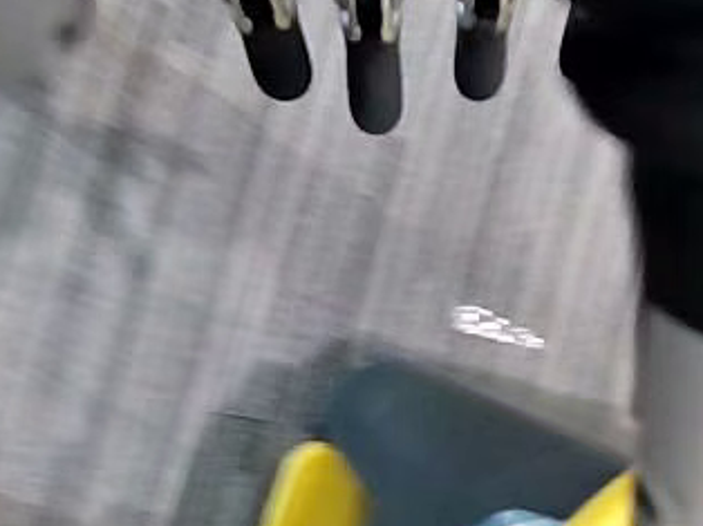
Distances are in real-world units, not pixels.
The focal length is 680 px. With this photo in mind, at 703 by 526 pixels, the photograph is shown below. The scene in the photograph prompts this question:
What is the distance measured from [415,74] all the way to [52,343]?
360 mm

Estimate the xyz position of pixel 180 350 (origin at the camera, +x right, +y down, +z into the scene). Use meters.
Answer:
(-0.130, 0.067, 0.551)

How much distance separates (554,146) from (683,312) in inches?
24.02

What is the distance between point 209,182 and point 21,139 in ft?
0.424

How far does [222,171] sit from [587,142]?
14.10 inches

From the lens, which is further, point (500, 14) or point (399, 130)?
point (399, 130)

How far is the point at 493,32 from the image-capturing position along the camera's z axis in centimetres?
15.9

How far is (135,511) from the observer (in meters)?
0.549

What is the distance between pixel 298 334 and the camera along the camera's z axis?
0.579 metres

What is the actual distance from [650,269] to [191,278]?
504 millimetres

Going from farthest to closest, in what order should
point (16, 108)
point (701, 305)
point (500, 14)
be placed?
point (16, 108) > point (500, 14) > point (701, 305)

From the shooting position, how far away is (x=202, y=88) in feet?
1.789

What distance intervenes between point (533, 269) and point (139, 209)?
357mm

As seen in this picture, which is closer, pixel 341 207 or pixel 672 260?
pixel 672 260

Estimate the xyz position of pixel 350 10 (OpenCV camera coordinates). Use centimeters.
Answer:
(0.0, -6.1, 16.1)

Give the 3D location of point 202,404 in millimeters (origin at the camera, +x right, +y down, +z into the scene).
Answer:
(-115, 110, 558)

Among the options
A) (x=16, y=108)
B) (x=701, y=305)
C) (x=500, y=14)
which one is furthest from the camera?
(x=16, y=108)

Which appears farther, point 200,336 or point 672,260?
point 200,336

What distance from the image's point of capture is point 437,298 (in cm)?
61.5

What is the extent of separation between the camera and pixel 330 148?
578 millimetres

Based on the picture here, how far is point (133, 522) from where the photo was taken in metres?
0.548

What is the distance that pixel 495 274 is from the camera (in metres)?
0.632

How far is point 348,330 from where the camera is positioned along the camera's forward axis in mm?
591
